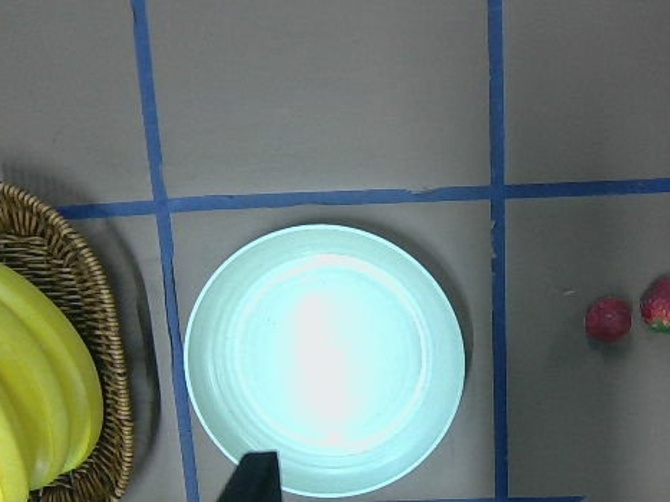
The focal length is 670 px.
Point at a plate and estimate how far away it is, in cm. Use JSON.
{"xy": [326, 352], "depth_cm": 48.6}
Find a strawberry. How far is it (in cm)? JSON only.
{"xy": [664, 306], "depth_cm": 45.6}
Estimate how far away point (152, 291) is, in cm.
48.7
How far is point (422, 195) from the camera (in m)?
0.470
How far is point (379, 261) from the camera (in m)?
0.465
